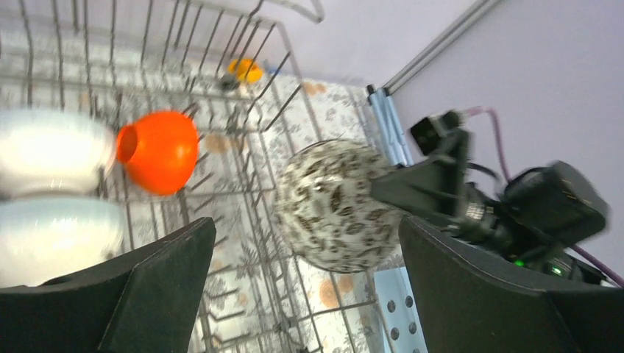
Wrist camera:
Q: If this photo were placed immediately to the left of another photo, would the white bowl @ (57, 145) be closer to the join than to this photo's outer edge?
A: no
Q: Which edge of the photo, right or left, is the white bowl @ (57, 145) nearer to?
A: left
